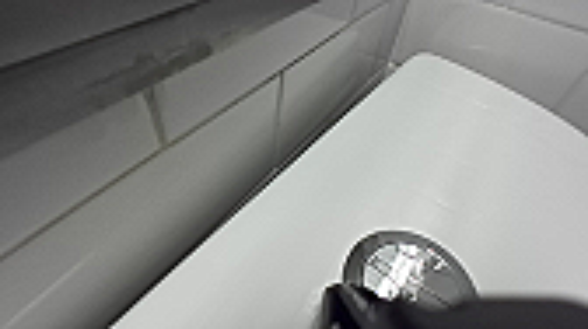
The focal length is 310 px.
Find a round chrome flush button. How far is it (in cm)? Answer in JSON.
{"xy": [400, 264], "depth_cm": 15.4}
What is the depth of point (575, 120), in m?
0.286
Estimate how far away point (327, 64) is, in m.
0.226
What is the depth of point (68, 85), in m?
0.083
